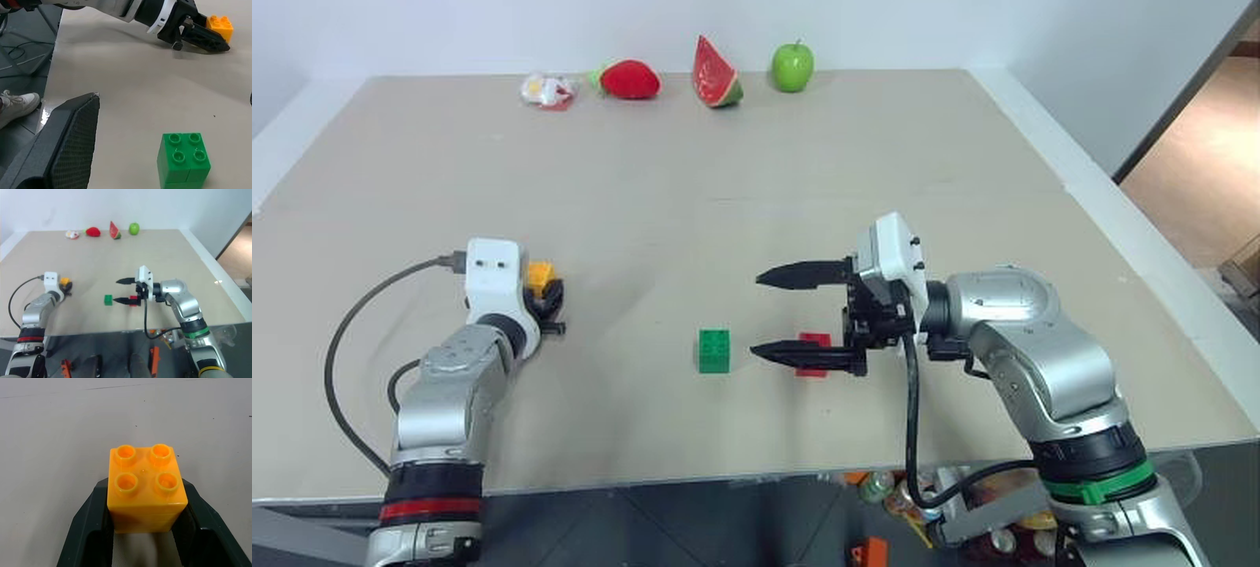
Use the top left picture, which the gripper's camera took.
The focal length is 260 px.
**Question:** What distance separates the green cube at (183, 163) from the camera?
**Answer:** approx. 18.1 centimetres

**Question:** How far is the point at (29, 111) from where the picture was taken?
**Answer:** approx. 116.8 centimetres

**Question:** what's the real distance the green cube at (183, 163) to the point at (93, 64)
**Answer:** approx. 17.5 centimetres

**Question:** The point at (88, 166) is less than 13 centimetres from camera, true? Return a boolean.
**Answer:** true

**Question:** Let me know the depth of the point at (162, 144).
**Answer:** approx. 19.8 centimetres

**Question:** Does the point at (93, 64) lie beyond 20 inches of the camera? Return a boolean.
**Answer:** false

